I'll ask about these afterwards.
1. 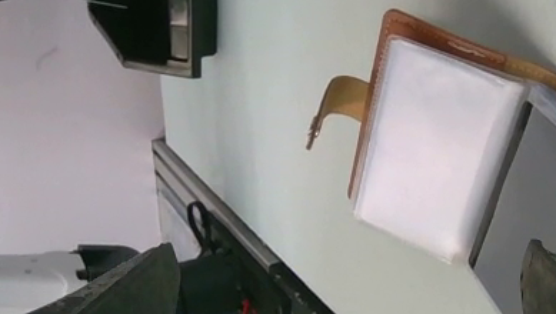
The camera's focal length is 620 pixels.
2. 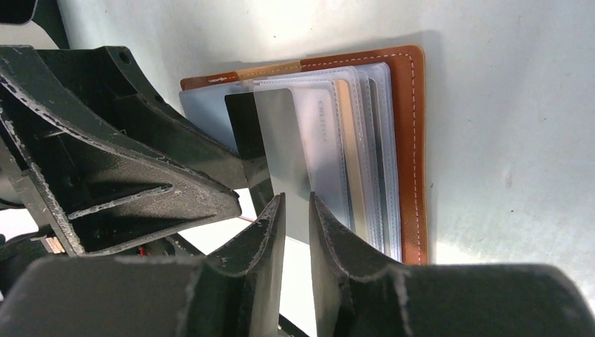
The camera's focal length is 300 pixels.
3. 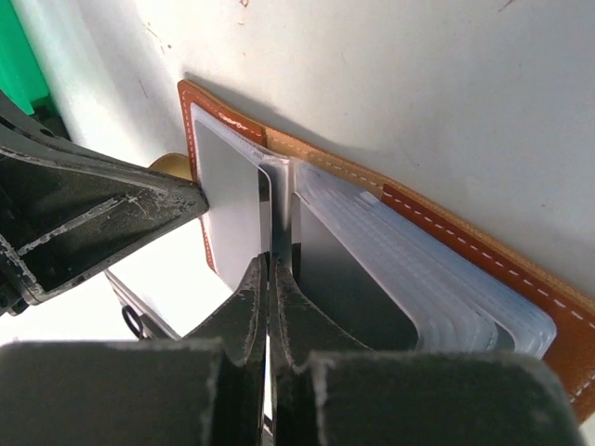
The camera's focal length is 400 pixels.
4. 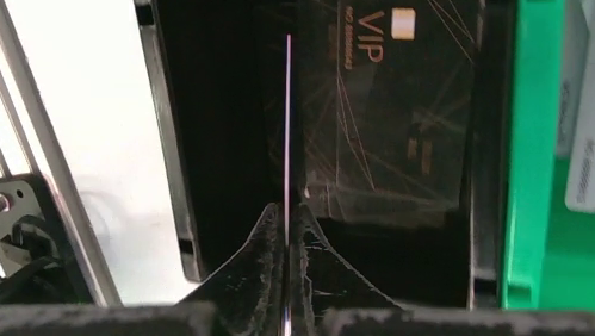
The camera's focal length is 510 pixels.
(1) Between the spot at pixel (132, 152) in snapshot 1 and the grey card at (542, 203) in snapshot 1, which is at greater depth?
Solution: The spot at pixel (132, 152) in snapshot 1 is farther.
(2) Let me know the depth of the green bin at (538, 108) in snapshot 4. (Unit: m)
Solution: 0.136 m or so.
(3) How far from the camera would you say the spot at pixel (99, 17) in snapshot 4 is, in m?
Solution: Maybe 0.279 m.
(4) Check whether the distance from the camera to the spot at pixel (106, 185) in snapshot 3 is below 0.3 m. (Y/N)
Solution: Y
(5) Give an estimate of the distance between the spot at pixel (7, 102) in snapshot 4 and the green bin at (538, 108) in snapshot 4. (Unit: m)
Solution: Roughly 0.317 m in a straight line.
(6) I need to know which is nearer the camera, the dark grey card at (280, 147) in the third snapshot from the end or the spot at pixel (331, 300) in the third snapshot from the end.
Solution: The spot at pixel (331, 300) in the third snapshot from the end.
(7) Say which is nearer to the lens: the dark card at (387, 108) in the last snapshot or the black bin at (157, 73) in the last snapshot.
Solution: The black bin is nearer.
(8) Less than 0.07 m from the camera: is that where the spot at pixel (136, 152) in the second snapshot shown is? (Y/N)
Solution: N
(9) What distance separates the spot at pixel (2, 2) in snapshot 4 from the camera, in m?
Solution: I'd say 0.310 m.
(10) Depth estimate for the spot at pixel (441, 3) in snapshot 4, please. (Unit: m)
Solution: Roughly 0.193 m.
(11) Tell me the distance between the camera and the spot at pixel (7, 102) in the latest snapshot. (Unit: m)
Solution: Estimated at 0.327 m.
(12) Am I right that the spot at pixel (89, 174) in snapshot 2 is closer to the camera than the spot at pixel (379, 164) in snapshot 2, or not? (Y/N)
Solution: N
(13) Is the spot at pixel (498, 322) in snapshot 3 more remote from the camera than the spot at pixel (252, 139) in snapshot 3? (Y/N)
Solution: N
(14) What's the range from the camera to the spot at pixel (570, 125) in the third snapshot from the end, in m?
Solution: Estimated at 0.089 m.
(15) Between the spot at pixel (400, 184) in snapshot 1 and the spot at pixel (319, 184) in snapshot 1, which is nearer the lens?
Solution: Closer: the spot at pixel (400, 184) in snapshot 1
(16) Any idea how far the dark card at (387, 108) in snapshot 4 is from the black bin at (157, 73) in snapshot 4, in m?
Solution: I get 0.095 m.
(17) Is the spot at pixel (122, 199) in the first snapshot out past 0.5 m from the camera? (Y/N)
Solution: Y
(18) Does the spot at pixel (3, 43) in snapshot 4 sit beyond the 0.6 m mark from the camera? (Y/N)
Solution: N
